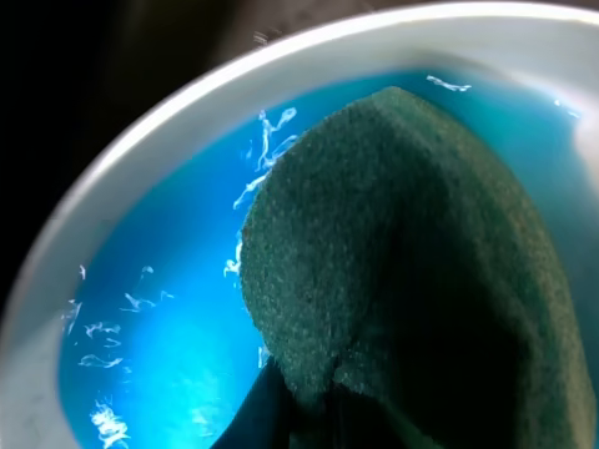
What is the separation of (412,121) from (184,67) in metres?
0.050

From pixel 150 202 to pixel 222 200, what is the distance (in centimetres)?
1.8

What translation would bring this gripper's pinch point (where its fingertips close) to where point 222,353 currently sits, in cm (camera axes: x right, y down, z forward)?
(-2.3, 0.1, 1.6)

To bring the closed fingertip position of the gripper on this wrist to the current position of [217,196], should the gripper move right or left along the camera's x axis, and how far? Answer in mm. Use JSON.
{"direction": "left", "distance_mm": 22}

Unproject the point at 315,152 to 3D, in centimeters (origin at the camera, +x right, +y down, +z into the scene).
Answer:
(0.4, -1.6, 9.1)

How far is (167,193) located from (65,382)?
2.65 inches

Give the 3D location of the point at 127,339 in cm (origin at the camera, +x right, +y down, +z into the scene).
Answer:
(-4.8, 3.2, 11.5)

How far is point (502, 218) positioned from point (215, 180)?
0.068 meters

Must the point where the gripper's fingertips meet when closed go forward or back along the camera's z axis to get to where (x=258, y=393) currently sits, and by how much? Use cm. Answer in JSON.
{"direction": "back", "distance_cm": 2.3}

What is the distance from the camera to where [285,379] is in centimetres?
8.0

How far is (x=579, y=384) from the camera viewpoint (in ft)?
0.353

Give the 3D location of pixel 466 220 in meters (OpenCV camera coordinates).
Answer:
(0.038, -0.001, 0.090)

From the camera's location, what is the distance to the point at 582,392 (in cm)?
10.9

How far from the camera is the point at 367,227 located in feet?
0.299

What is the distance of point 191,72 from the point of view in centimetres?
8.3

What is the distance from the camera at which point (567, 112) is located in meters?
0.095

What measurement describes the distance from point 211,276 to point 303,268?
28 millimetres

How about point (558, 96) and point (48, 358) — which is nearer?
point (558, 96)

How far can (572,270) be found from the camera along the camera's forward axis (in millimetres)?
110

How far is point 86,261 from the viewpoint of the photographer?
0.347 ft

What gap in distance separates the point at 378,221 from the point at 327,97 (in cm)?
3.0

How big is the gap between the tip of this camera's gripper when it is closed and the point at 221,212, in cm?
4.3

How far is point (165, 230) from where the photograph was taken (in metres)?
0.102

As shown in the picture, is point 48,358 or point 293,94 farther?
point 48,358
